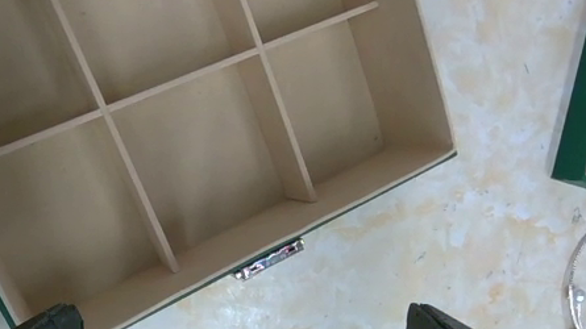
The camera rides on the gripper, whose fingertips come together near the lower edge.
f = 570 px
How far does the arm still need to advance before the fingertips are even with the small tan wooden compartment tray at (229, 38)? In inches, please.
The fingertips would come level with the small tan wooden compartment tray at (229, 38) after a forward move of 7.3 in.
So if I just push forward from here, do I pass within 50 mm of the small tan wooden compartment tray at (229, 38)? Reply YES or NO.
YES.
